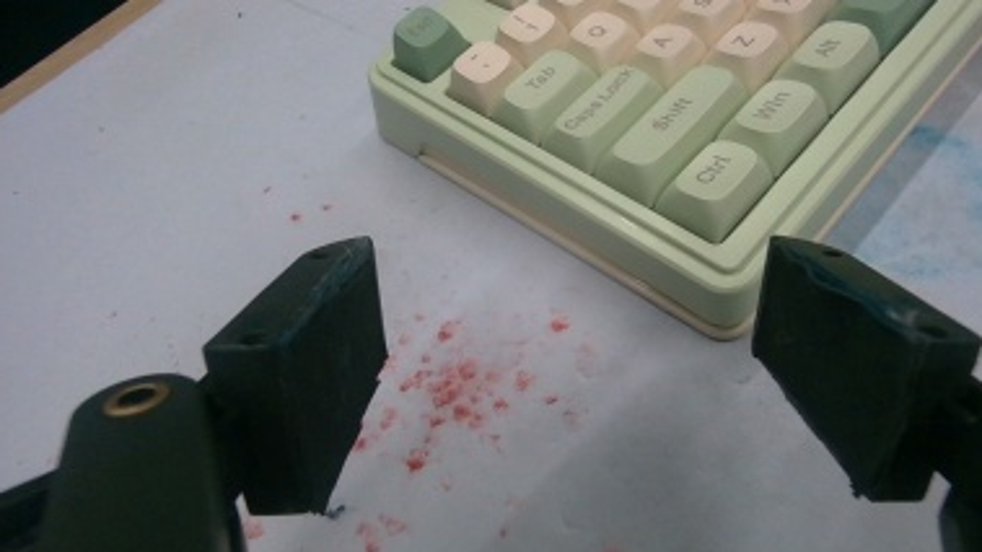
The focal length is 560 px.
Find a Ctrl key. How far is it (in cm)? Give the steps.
Location: (721, 182)
Edge pixels: (682, 225), (753, 154)
Size in the image = sqrt((753 - 682)^2 + (225 - 154)^2) = 100 px
True size: about 2.2 cm
Depth = focal length * true size / size in the image = 560 * 2.2 / 100 = 12.3 cm
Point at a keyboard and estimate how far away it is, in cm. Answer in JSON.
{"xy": [677, 128], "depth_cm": 13.4}
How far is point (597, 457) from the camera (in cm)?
12.9
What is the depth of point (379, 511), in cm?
13.4
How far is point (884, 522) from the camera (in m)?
0.11
